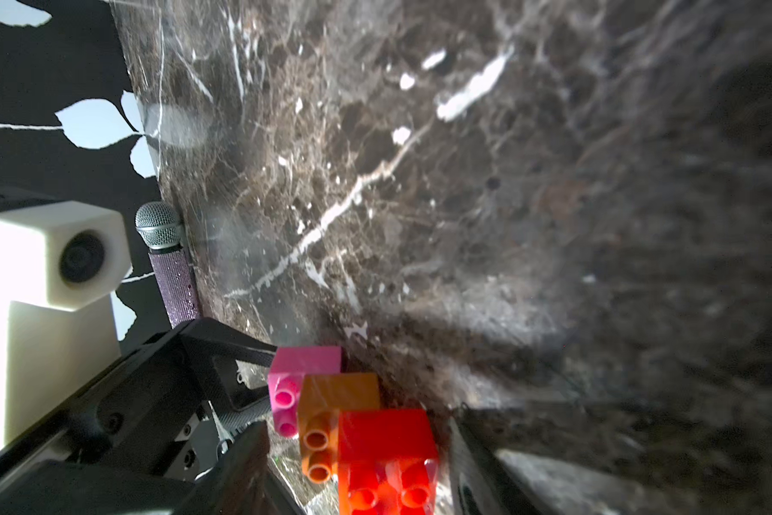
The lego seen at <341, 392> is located 2.0 cm from the end effector's fingertips.
